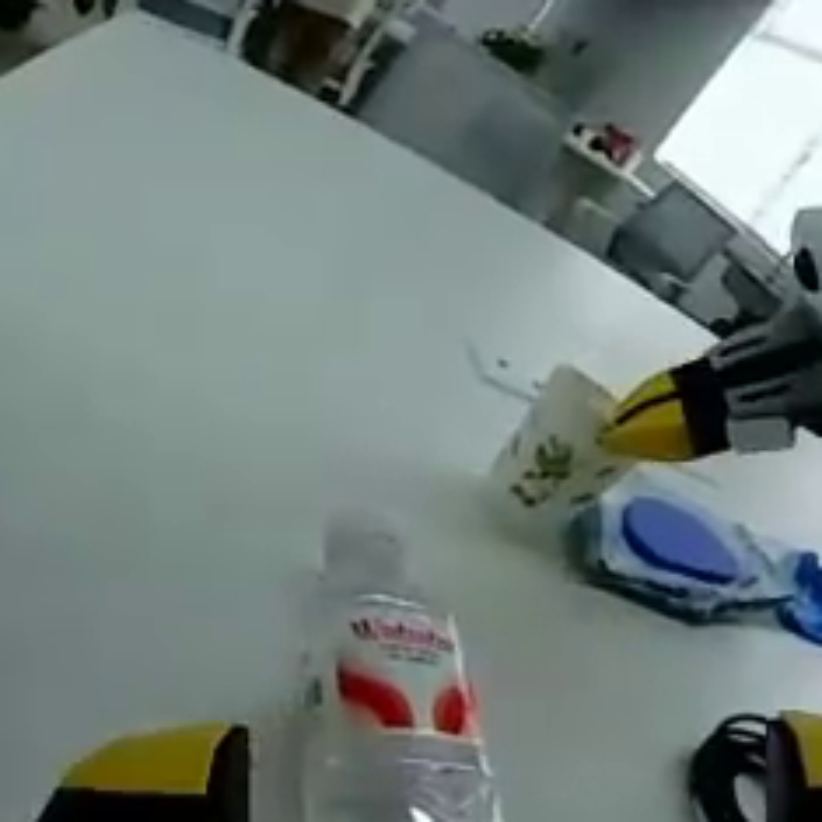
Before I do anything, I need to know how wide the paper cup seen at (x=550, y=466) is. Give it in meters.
Looks like 0.060 m.
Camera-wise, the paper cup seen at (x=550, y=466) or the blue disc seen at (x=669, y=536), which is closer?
It's the paper cup.
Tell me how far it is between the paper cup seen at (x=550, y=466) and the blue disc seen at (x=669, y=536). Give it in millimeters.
About 145 mm.
